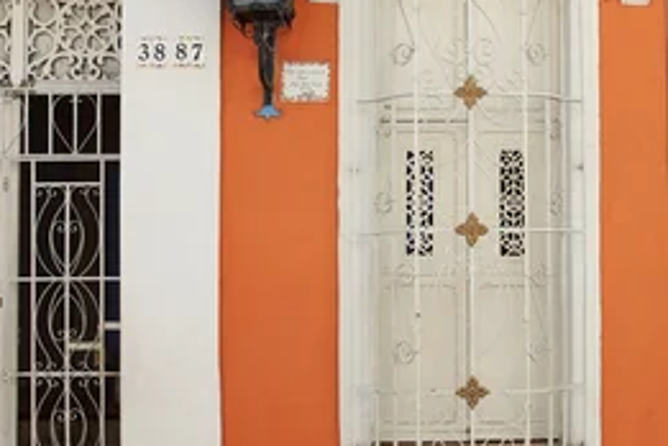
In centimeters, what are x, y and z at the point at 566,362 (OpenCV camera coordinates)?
(108, 65, 475)

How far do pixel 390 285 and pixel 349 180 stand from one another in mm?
532

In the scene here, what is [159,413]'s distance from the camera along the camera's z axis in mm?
4804

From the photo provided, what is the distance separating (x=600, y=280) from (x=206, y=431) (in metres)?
1.92

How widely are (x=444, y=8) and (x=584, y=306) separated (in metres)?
1.57

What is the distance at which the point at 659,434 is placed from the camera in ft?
15.4

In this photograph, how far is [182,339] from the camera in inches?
189

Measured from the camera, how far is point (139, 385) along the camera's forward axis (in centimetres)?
482

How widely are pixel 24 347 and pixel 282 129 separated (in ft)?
5.67

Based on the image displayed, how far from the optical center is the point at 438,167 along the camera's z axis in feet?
16.3

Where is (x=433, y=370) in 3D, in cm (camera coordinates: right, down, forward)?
(48, 70, 492)

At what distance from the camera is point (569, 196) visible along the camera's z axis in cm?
476

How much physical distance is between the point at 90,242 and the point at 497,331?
203 cm

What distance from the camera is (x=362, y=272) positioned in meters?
4.80

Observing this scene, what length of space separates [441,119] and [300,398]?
4.79 ft

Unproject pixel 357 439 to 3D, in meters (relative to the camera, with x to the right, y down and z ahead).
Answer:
(0.11, 0.98, 4.75)

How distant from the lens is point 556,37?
4.94 meters

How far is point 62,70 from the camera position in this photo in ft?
17.4
